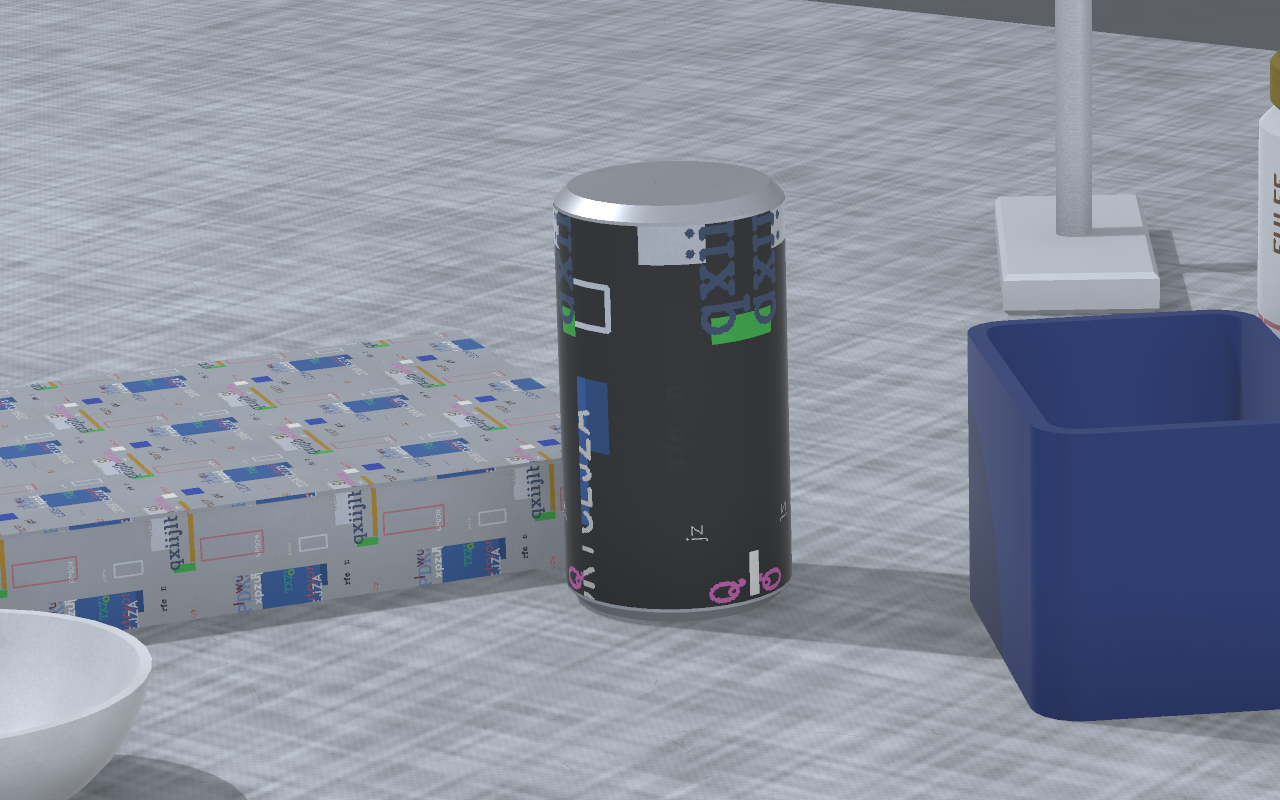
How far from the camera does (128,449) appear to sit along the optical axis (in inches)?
53.20

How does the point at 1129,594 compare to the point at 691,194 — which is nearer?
the point at 1129,594

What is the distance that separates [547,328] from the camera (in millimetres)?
1609

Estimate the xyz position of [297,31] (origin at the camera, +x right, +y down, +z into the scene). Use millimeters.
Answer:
(-167, -179, 2179)

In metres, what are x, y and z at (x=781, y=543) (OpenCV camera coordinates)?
(0.041, 0.041, 1.290)

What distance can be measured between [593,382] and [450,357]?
0.603 feet

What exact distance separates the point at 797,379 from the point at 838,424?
0.06 meters

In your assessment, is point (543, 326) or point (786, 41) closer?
point (543, 326)

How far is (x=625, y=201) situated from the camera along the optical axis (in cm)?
125.6

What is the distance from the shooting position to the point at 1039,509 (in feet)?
3.87

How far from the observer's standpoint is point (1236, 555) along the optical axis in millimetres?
1182

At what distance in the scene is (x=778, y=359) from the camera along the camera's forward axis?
127.6 centimetres

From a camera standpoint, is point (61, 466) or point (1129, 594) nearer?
point (1129, 594)

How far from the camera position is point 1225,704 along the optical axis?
1.19 m

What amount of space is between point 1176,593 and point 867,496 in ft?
0.74

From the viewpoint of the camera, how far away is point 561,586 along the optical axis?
1316mm

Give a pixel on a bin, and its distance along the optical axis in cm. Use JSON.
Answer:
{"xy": [1128, 514], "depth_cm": 117.6}

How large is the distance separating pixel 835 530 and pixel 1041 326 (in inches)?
4.53
